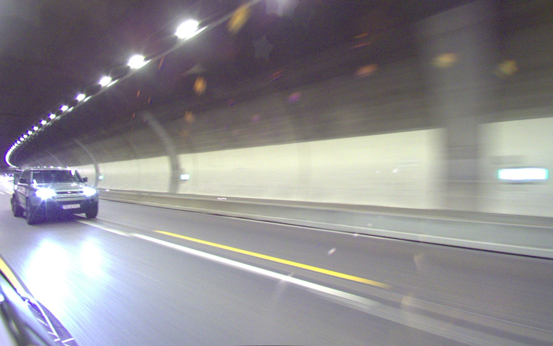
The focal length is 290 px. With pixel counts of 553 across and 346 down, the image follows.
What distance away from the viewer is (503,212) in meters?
9.05

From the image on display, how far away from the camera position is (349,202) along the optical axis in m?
12.5

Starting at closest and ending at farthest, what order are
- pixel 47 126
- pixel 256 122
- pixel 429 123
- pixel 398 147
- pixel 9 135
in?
pixel 429 123 < pixel 398 147 < pixel 256 122 < pixel 47 126 < pixel 9 135

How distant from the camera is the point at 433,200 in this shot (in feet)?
35.1

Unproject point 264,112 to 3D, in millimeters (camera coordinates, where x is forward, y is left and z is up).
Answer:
(15271, 430, 3051)

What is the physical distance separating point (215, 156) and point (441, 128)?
13677 millimetres

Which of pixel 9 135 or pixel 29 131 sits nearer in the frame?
pixel 29 131

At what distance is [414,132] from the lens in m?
11.2

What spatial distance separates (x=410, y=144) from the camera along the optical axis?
11.4 meters

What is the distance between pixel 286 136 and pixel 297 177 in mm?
2202

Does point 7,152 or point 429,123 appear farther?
point 7,152

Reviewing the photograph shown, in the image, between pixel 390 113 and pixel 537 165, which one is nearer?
pixel 537 165

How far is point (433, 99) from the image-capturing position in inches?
407

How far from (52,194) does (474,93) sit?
15.5 m

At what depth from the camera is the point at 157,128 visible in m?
22.5

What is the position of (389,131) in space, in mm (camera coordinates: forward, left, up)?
(11792, -4809, 1617)

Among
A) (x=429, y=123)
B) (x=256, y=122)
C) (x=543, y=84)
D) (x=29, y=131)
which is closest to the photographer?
(x=543, y=84)

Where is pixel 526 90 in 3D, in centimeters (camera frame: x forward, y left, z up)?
(876, -774, 241)

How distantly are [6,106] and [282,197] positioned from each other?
29502mm

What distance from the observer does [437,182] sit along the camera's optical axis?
10.8m

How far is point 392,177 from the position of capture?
39.0 ft

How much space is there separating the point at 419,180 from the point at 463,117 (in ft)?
8.60

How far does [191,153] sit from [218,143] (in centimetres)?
354
